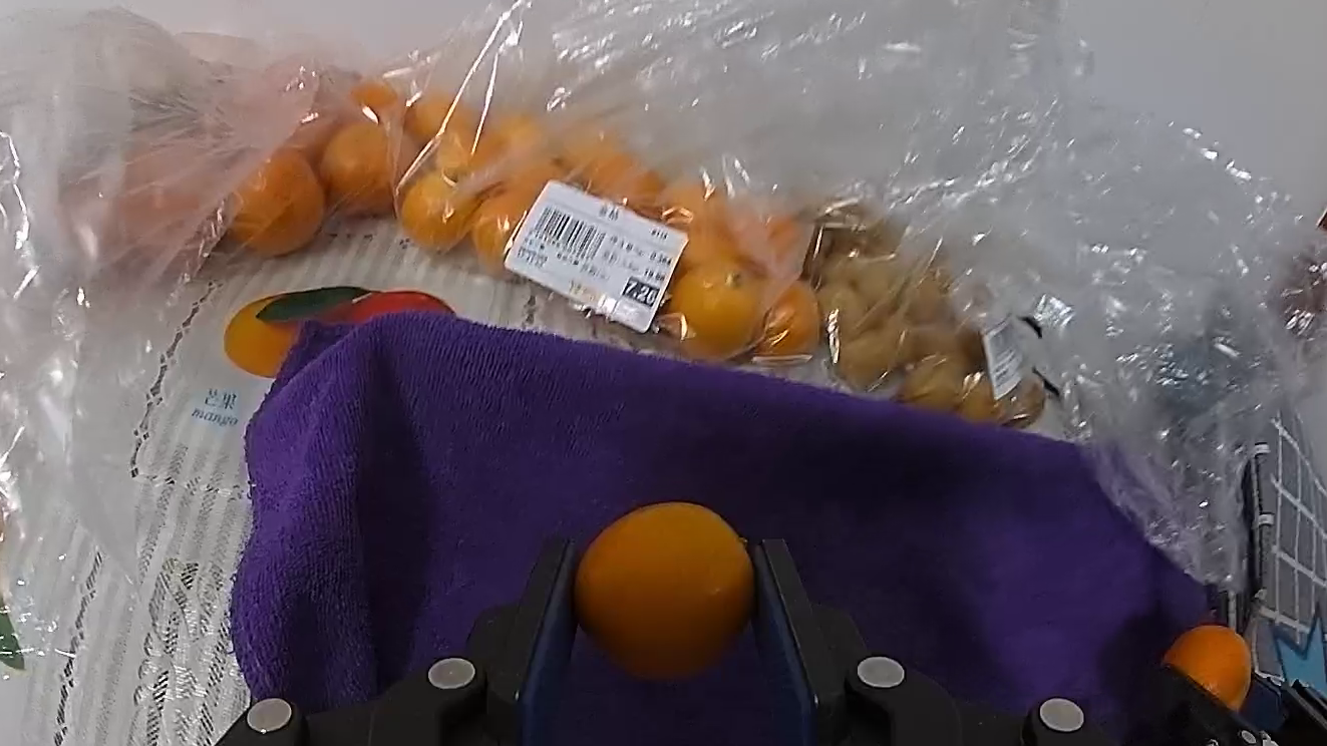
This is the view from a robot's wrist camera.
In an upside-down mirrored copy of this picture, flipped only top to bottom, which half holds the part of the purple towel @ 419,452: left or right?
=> left
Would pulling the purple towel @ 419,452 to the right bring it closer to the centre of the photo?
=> yes
